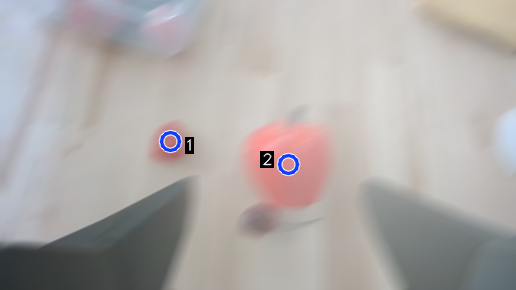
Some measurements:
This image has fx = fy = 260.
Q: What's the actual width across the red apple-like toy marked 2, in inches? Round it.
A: Around 2 inches.
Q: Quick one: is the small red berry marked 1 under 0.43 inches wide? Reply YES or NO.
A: NO.
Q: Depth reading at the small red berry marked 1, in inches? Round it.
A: Around 7 inches.
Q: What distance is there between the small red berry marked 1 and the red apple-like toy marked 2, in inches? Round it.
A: Around 3 inches.
